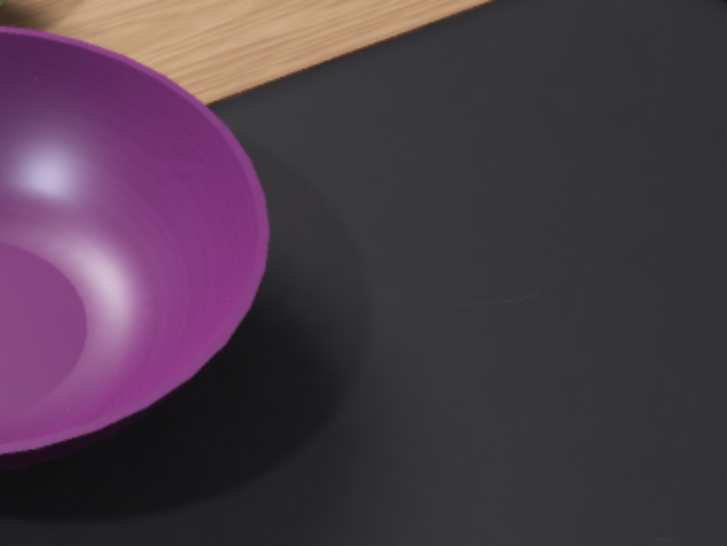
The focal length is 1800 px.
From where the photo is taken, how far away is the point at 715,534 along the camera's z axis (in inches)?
20.14

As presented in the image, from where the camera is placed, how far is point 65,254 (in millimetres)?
549

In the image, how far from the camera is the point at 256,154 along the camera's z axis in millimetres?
604

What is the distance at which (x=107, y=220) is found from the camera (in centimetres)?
55.1

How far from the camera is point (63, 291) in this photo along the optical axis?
0.539m

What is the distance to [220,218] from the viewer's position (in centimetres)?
52.5

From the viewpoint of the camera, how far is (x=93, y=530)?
48.5cm
